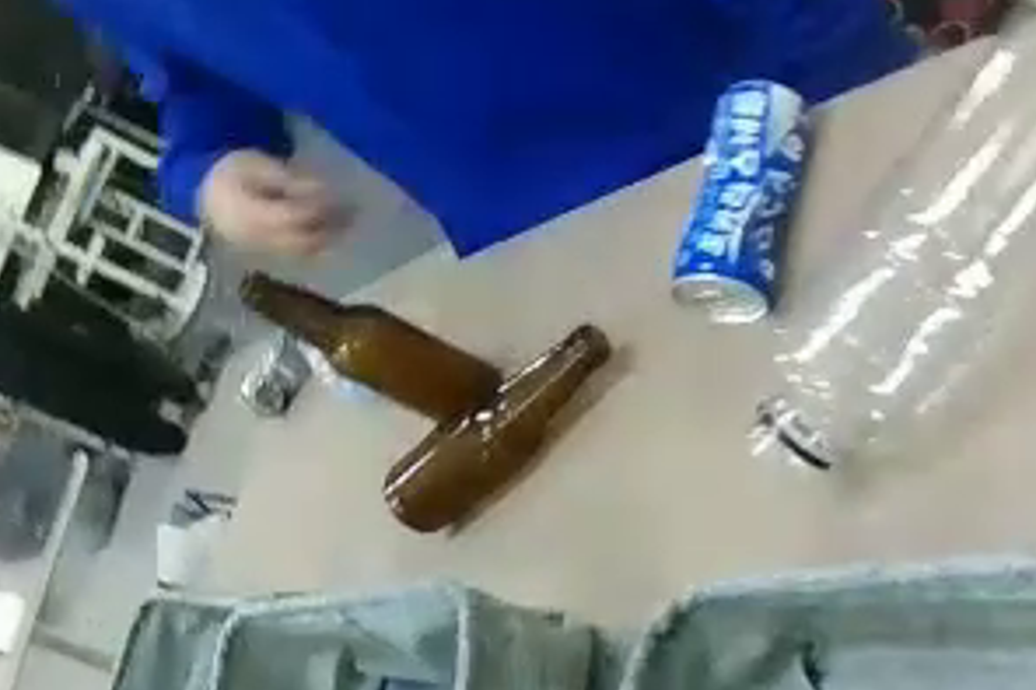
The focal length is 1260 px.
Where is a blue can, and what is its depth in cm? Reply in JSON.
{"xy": [761, 138], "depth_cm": 64.2}
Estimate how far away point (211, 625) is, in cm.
107.1
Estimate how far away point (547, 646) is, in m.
0.595
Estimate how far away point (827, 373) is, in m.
0.585
